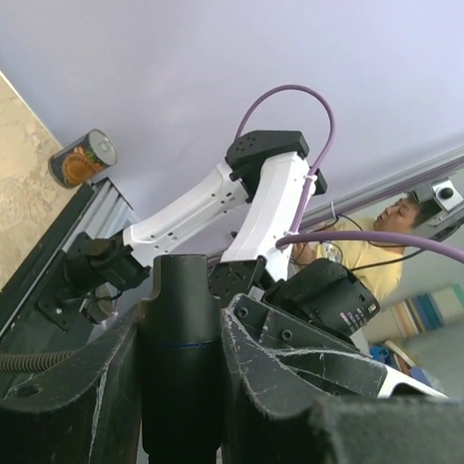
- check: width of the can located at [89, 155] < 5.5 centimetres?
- nope
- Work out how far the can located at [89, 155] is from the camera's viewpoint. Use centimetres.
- 70.2 centimetres
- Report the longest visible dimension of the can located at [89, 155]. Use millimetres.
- 129 millimetres
